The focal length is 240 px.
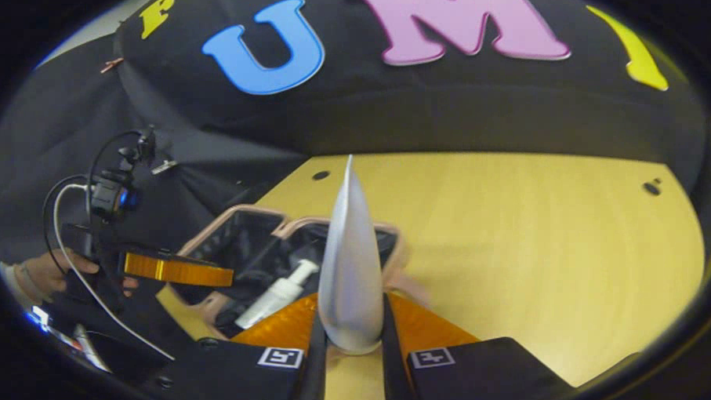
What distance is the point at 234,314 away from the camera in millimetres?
303

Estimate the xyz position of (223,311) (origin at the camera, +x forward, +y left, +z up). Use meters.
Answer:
(0.300, 0.217, -0.203)

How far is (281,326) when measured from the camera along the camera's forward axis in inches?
3.55

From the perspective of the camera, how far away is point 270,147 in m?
0.71

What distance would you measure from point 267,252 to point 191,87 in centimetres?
58.5

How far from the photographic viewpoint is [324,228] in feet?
1.30

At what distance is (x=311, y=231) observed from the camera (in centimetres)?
41.1

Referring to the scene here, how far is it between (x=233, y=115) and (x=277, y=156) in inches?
8.82

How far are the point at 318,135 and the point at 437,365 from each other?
0.70m

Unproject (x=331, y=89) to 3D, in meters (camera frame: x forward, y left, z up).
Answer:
(0.535, 0.057, 0.321)

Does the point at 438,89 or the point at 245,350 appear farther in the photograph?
the point at 438,89

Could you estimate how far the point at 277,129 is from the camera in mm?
670

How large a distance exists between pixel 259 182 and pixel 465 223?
2.294ft

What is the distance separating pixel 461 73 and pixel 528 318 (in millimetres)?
511

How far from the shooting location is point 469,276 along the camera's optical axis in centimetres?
29.9

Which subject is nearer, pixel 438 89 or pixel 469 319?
pixel 469 319

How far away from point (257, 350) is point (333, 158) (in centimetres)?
71.6

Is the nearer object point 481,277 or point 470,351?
point 470,351

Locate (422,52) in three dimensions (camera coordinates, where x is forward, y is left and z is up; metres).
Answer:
(0.379, -0.140, 0.353)

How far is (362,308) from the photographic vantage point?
9.3 centimetres

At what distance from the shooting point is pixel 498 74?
1.127 feet

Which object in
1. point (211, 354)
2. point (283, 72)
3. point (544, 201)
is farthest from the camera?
point (283, 72)

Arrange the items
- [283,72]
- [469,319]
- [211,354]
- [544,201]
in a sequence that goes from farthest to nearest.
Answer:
[283,72], [544,201], [469,319], [211,354]
